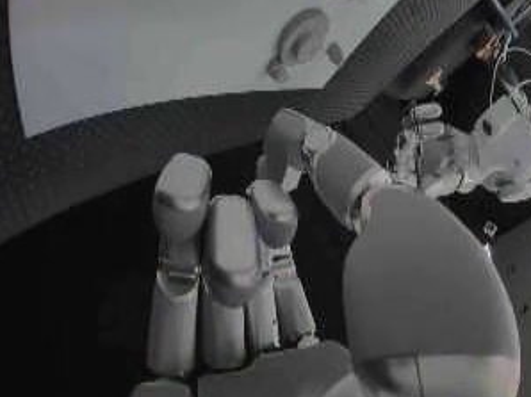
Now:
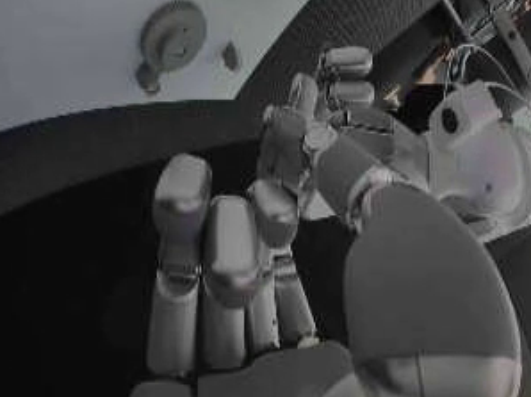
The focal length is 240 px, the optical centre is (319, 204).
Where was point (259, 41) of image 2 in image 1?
[353, 40]
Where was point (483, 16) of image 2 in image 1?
[523, 2]
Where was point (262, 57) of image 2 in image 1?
[351, 53]
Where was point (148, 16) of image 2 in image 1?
[288, 21]
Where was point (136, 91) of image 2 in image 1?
[266, 80]
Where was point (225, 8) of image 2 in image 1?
[340, 14]
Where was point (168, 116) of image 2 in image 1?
[274, 103]
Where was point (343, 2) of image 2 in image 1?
[415, 5]
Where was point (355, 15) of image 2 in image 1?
[422, 14]
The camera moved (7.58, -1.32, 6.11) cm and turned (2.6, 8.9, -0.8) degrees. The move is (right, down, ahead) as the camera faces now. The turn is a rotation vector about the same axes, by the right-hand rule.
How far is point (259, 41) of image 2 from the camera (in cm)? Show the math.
Match in image 1: (353, 40)
Lens distortion: too large to triangulate
Estimated depth ≈ 26.5 cm
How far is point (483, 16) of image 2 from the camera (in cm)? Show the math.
Match in image 1: (523, 2)
Lens distortion: too large to triangulate
Estimated depth ≈ 81.5 cm
